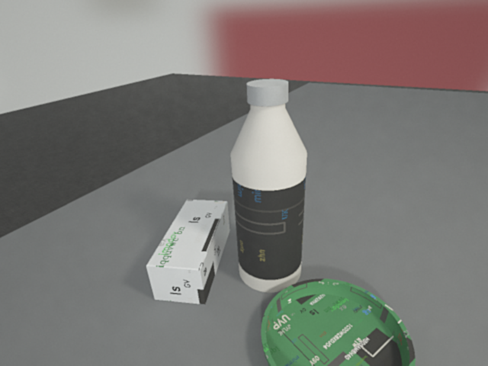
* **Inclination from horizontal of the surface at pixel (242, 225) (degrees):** 90°
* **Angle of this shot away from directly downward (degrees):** 62°
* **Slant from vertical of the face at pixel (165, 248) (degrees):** 90°
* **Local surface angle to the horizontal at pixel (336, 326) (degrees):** 0°
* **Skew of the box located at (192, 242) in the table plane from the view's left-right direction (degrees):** 81°
